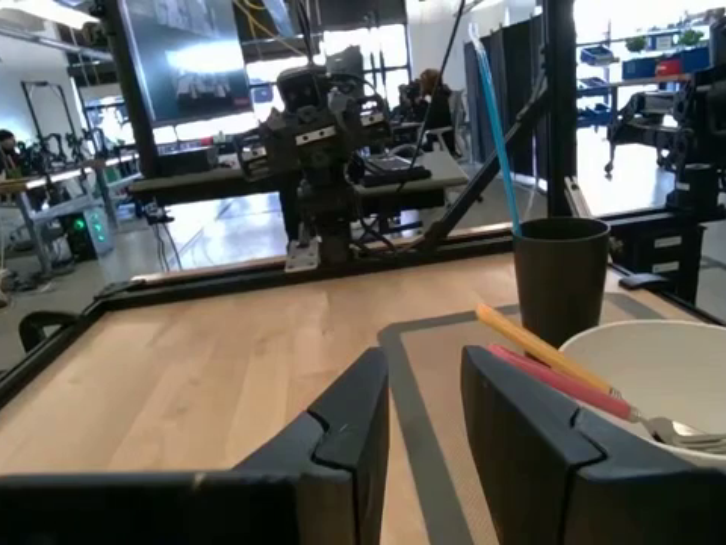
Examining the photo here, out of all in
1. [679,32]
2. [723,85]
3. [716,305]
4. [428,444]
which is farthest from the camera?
[679,32]

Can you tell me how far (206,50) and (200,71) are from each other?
0.095m

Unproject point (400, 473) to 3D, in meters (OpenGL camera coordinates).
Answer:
(0.026, -0.141, -0.342)

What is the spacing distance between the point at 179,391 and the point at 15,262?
16.573 ft

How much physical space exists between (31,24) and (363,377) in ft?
20.796

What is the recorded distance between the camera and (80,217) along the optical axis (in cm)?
485.1

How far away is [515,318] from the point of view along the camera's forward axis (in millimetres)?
543

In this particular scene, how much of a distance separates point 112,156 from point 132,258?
1.292 m

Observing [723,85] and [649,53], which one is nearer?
[723,85]

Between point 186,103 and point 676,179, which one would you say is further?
point 186,103

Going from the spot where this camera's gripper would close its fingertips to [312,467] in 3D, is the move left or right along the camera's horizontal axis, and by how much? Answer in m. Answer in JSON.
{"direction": "left", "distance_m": 0.019}

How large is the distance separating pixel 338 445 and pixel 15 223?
5.572 m

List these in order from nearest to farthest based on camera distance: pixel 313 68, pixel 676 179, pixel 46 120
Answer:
1. pixel 313 68
2. pixel 676 179
3. pixel 46 120

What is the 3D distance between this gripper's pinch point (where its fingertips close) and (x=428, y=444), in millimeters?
283

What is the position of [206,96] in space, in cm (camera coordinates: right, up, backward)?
(-42.9, 48.3, -135.3)

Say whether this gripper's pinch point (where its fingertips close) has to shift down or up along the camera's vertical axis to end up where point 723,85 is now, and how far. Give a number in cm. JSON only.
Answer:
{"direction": "up", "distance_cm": 29.6}

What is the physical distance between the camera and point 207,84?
1.375m

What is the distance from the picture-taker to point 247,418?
43.2cm

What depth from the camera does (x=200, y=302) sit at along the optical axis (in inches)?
29.12

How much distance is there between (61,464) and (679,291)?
34.75 inches

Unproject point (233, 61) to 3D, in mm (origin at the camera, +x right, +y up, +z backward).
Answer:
(-413, 674, -1574)

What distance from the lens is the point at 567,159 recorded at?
29.05 inches

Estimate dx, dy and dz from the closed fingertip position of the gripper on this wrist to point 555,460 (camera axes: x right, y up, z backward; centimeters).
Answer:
(1.2, -0.4, 4.8)

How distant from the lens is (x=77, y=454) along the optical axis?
41.4cm

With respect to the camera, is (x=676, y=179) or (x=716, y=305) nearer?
(x=676, y=179)

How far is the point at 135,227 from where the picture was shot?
18.501 ft

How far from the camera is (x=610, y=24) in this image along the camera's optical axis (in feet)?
15.125
